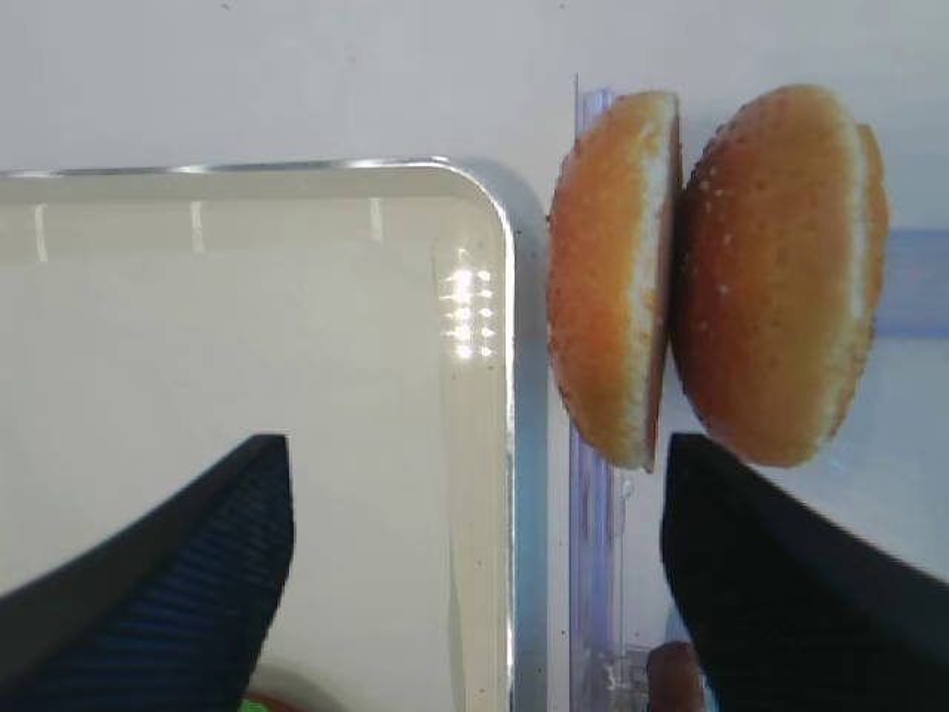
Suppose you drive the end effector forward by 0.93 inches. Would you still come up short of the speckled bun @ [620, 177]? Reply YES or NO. YES
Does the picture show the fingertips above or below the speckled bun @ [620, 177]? below
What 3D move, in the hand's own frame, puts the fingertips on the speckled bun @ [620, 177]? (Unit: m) 0.03 meters right; 0.04 meters up; 0.04 meters forward
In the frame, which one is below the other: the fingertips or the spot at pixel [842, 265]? the fingertips
